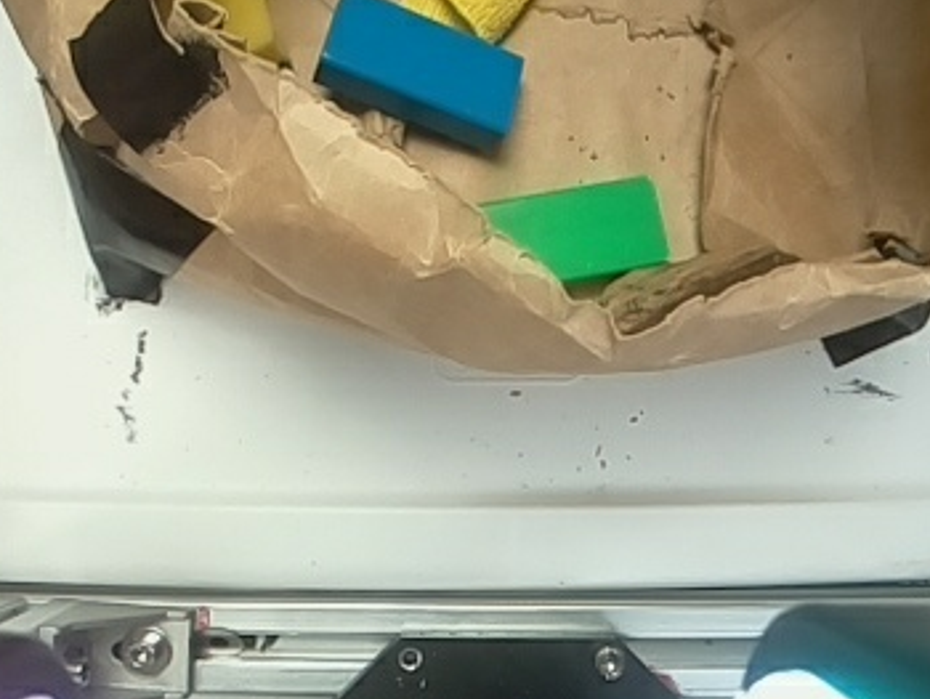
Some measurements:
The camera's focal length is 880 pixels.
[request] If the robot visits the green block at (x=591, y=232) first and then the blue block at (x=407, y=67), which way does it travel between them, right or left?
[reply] Left.
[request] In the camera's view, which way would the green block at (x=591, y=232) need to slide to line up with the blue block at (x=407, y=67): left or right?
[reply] Left.
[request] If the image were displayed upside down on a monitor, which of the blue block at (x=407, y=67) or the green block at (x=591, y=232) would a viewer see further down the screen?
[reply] The blue block.
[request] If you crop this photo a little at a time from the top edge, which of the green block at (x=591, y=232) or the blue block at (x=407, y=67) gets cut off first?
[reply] The blue block.
